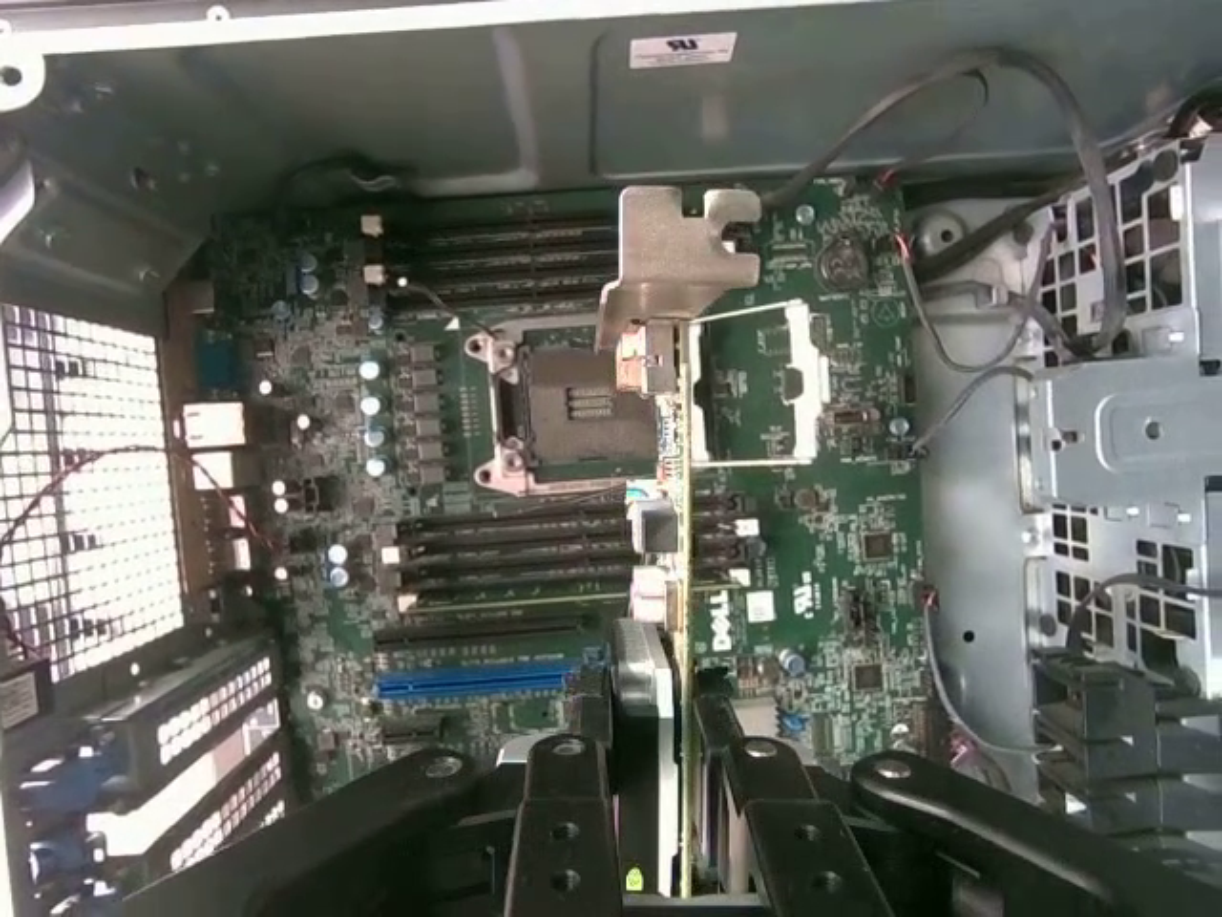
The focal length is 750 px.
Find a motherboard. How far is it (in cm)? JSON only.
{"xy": [468, 491], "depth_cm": 32.6}
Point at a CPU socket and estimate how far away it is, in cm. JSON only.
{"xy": [569, 434], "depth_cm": 32.4}
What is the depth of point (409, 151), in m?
0.281
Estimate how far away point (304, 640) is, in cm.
32.7
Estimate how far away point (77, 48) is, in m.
0.173
